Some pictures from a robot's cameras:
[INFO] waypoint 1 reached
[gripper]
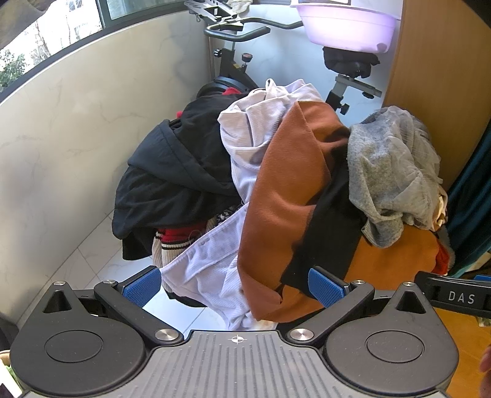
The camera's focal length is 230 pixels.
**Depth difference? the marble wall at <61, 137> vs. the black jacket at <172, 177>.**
15.2 inches.

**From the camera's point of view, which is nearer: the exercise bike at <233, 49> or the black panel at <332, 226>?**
The black panel.

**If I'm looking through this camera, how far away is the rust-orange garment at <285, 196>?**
16.0 inches.

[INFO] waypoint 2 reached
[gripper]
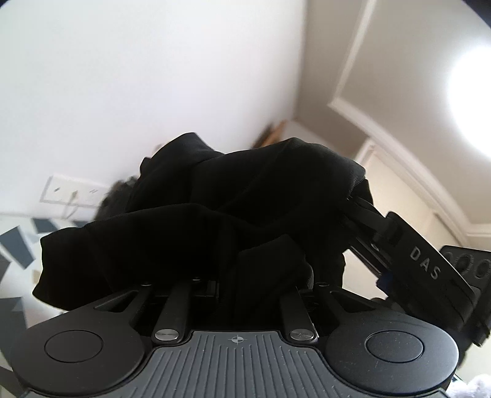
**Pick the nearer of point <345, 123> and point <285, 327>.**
Point <285, 327>.

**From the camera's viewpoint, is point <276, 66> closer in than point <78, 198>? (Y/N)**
N.

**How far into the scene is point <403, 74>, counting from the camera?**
42.0 inches.

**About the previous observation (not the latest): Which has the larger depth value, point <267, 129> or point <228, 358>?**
Point <267, 129>.

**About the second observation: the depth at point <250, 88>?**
46.3 inches.

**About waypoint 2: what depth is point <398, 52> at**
36.7 inches.

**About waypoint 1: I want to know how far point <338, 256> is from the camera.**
14.6 inches.

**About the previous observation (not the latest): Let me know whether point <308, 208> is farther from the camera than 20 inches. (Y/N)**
N.

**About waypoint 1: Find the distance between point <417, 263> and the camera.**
15.3 inches.

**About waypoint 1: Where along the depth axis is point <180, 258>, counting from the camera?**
19.2 inches.

